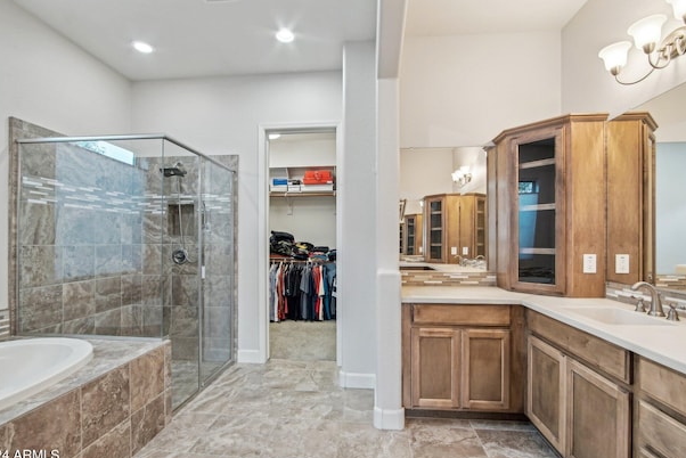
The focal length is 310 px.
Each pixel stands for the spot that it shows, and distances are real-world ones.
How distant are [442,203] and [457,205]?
0.41 ft

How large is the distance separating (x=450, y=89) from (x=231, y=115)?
2050 millimetres

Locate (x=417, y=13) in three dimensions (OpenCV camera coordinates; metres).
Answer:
(0.56, -1.62, 2.36)

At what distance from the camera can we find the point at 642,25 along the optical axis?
5.64 feet

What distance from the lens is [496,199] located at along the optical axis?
2.49 metres

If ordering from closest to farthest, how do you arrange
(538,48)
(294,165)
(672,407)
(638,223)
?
(672,407), (638,223), (538,48), (294,165)

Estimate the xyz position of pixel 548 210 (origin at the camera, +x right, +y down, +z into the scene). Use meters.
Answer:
(1.45, -0.13, 2.20)

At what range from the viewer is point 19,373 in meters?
1.83

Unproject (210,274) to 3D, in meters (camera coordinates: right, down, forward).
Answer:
(-1.29, 0.44, 3.00)

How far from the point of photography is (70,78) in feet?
8.37

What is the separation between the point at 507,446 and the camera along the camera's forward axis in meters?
1.81

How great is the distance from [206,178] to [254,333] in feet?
5.09

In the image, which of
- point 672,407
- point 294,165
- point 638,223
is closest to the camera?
point 672,407

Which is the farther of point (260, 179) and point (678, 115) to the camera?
point (260, 179)

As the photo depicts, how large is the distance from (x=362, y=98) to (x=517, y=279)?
6.08ft

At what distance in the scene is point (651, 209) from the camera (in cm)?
180

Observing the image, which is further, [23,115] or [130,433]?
[23,115]

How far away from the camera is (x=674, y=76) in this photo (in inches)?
66.4

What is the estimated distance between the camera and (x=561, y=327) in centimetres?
165

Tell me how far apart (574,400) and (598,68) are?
215 centimetres

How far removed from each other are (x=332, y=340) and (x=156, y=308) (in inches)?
77.0

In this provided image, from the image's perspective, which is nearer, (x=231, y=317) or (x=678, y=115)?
(x=678, y=115)

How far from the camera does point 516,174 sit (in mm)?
2310
